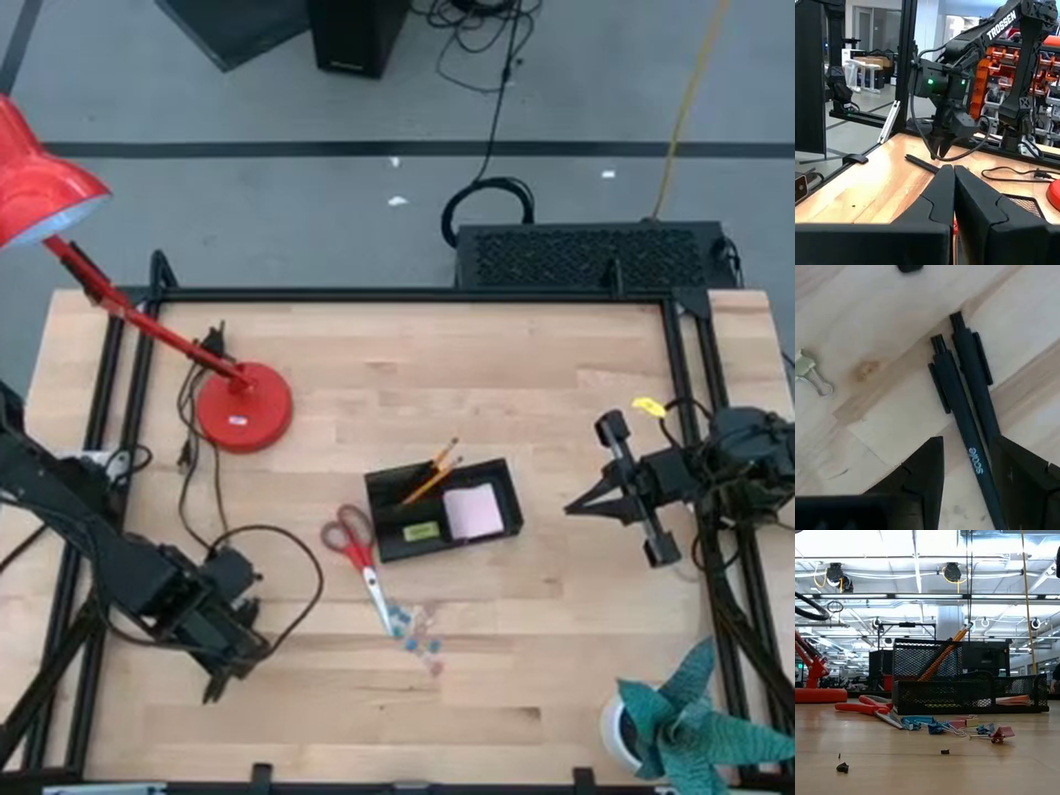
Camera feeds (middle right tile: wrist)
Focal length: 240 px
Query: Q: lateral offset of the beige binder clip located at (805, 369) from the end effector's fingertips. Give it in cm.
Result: Left by 8.2 cm.
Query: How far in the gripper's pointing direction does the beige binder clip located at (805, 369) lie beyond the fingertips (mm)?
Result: 25 mm.
